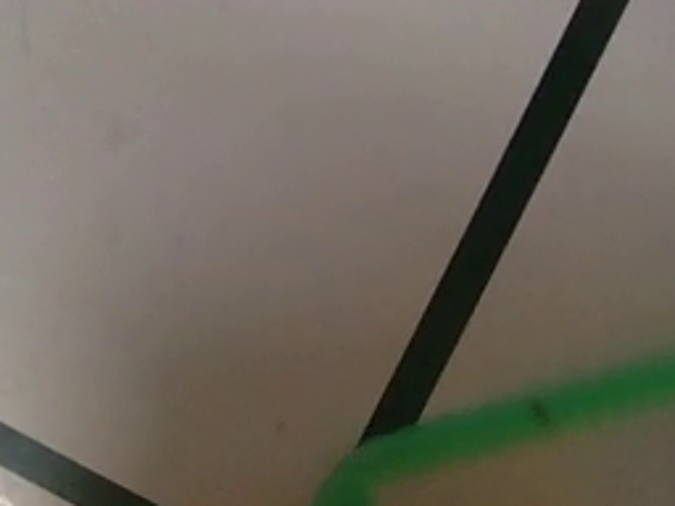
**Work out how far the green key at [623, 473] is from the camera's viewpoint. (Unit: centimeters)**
9.9 cm

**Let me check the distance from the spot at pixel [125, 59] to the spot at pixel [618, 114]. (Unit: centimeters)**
4.6 cm

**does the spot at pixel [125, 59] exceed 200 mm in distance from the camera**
nope

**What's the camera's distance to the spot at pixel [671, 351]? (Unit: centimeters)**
9.7 cm

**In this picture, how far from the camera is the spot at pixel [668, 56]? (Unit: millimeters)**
95 mm

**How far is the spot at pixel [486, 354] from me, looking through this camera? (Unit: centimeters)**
9.8 cm

